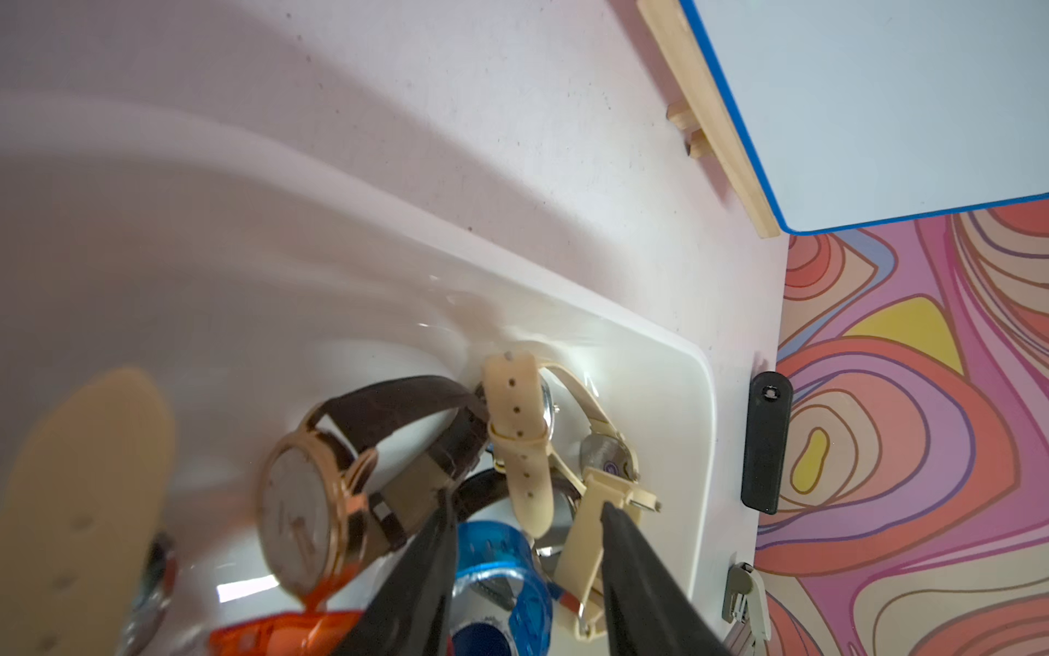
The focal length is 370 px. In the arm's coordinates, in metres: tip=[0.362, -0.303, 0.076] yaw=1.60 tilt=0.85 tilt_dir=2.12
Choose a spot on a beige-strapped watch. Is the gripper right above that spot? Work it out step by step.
Beige-strapped watch: at (517, 432)
Spot straight below the gripper: (421, 461)
Error right in the image: about 0.005 m
Error up in the image: about 0.021 m
Image right, in the arm's axes = (cos(yaw), sin(yaw)) = (cos(1.60), sin(1.60)) = (-0.029, 1.000)
Image up, in the arm's axes = (-sin(yaw), cos(yaw)) = (-1.000, -0.029)
Move = error right * image right + error up * image up = 0.005 * (-0.029, 1.000) + 0.021 * (-1.000, -0.029) = (-0.021, 0.004) m
Target = tip + move = (0.362, -0.303) + (-0.021, 0.004) = (0.341, -0.299) m
Distance to move = sqrt((-0.021)^2 + 0.004^2) = 0.021 m
Lined up (within 0.02 m)? 0.021 >= 0.02, so no
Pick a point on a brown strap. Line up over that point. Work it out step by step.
Brown strap: at (396, 404)
Spot straight below the gripper: (421, 461)
Error right in the image: about -0.018 m
Error up in the image: about 0.029 m
Image right, in the arm's axes = (cos(yaw), sin(yaw)) = (cos(1.60), sin(1.60)) = (-0.029, 1.000)
Image up, in the arm's axes = (-sin(yaw), cos(yaw)) = (-1.000, -0.029)
Move = error right * image right + error up * image up = -0.018 * (-0.029, 1.000) + 0.029 * (-1.000, -0.029) = (-0.028, -0.019) m
Target = tip + move = (0.362, -0.303) + (-0.028, -0.019) = (0.334, -0.322) m
Distance to move = sqrt((-0.028)^2 + (-0.019)^2) = 0.034 m
Already lined up (within 0.02 m)? 0.034 >= 0.02, so no
